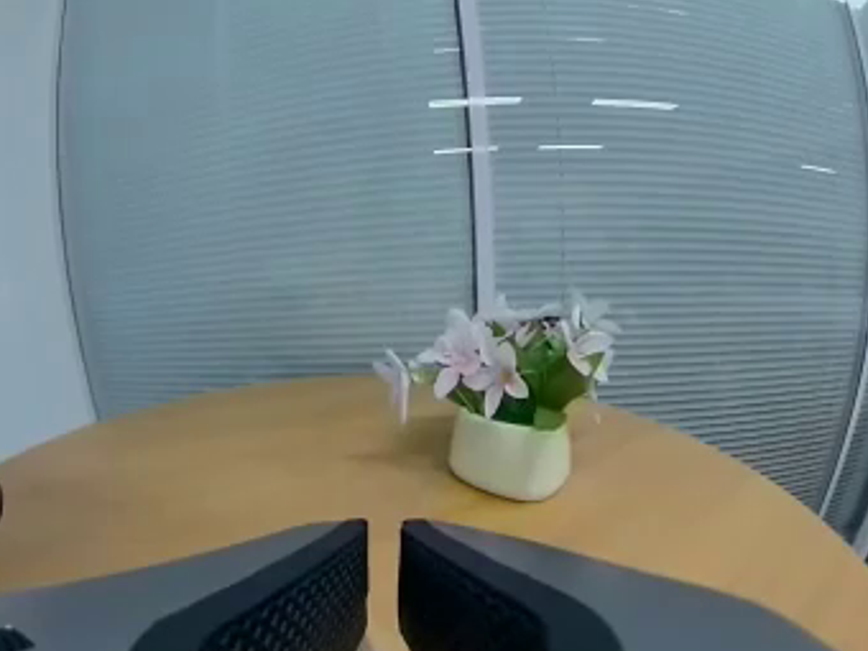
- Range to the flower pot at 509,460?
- 33.8 centimetres, roughly.
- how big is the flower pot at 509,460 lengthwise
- 12.1 centimetres.
